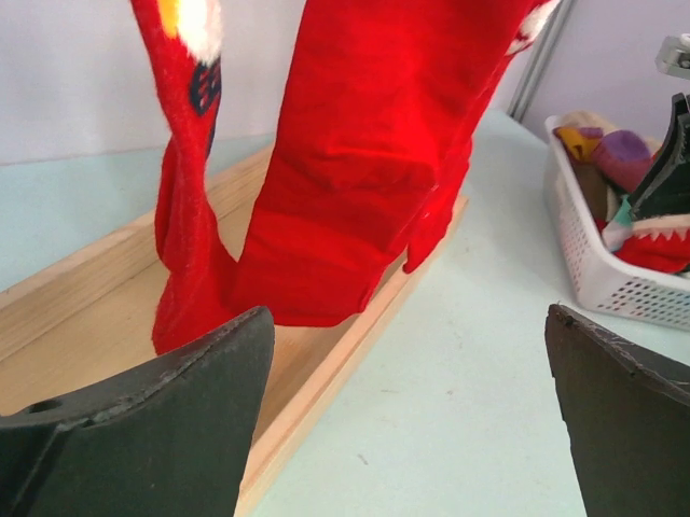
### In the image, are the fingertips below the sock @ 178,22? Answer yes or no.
yes

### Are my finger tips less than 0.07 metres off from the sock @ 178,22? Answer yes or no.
no

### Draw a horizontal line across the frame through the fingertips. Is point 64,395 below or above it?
below

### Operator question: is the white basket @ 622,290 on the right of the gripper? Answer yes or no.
yes

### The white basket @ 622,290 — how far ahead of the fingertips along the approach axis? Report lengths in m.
about 0.222 metres

